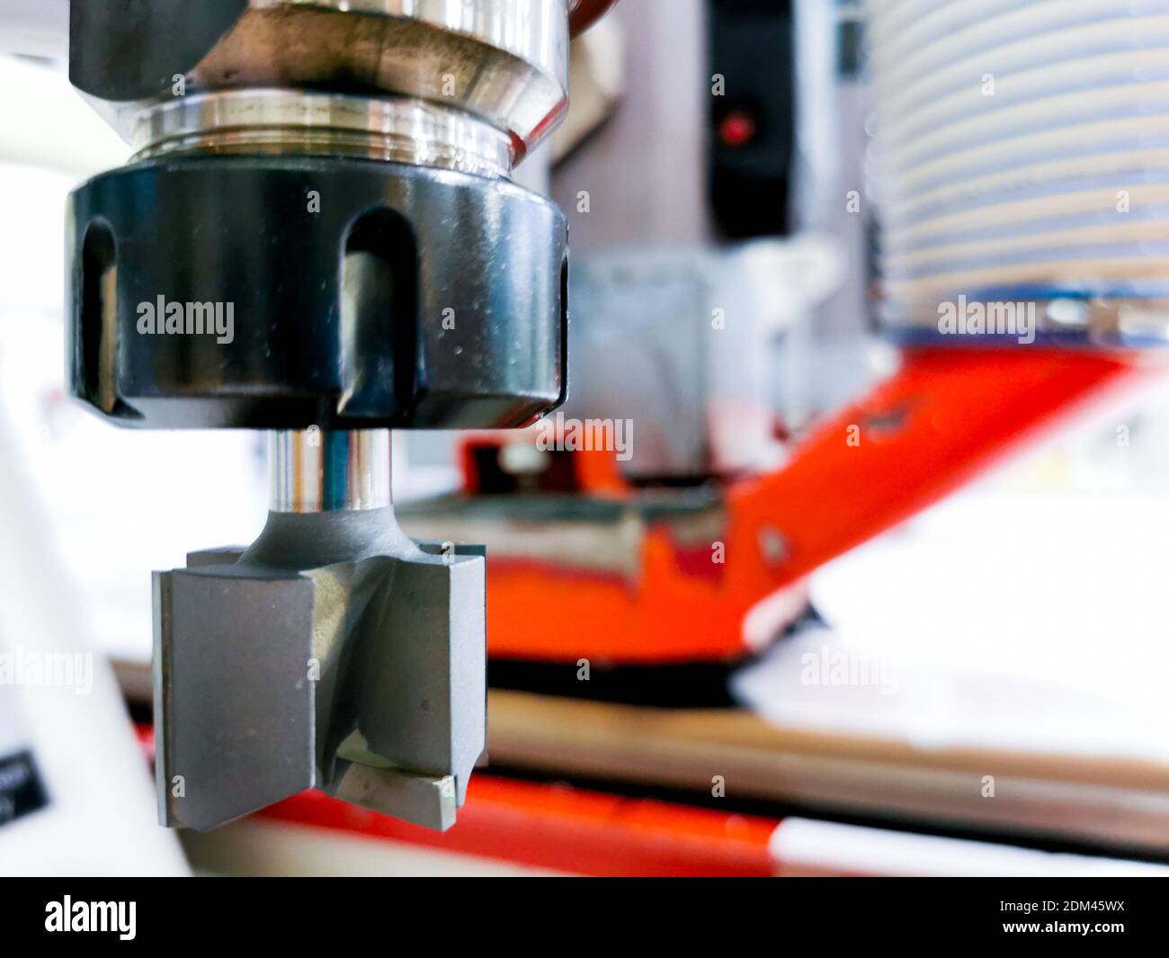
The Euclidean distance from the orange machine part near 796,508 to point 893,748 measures 65 millimeters.
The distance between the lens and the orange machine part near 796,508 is 275 millimeters.
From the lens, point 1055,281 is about 227 millimeters away.
